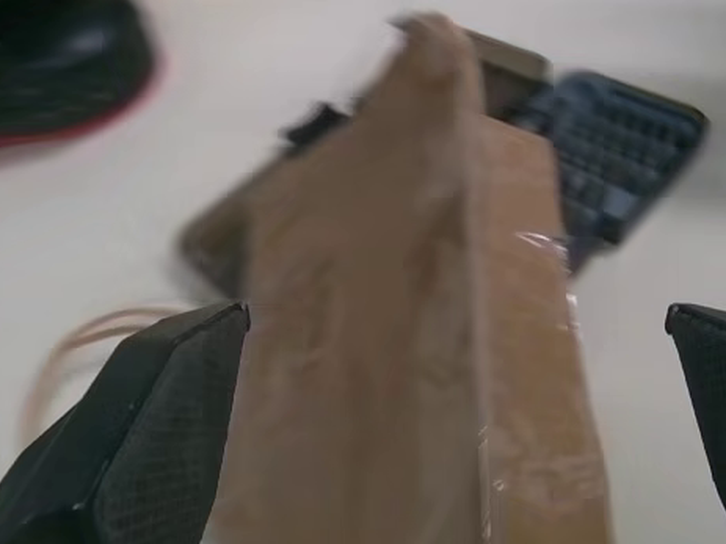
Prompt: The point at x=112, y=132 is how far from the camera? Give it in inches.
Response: Around 15.8 inches.

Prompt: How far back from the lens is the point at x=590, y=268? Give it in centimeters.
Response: Depth: 24.5 centimeters.

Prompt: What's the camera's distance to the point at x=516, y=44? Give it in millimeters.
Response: About 347 millimeters from the camera.

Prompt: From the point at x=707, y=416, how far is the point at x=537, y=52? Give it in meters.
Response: Straight line: 0.293 meters.

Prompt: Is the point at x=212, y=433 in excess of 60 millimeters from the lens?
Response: Yes.

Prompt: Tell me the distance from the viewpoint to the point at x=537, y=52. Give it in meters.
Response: About 0.338 meters.

